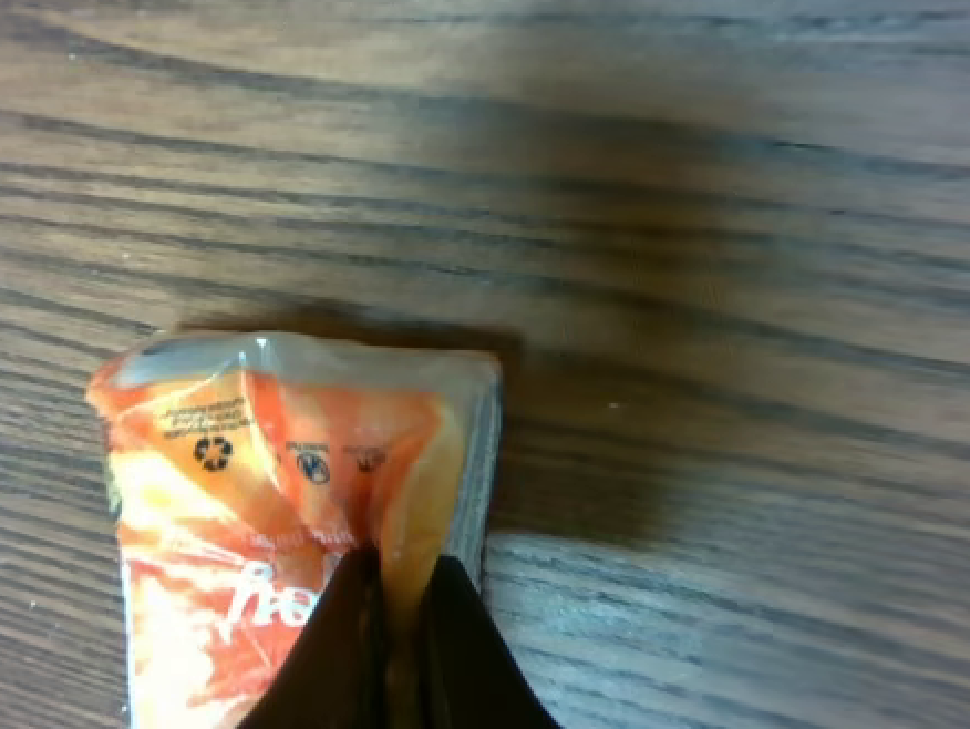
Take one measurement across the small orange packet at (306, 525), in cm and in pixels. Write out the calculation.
Real span ≈ 5.6 cm
Opposite edges: (118, 532), (484, 519)
Span in the image = √((484 - 118)² + (532 - 519)²) = 366 px
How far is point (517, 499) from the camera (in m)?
0.10
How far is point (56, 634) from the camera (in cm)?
13.7
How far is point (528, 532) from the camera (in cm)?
10.6
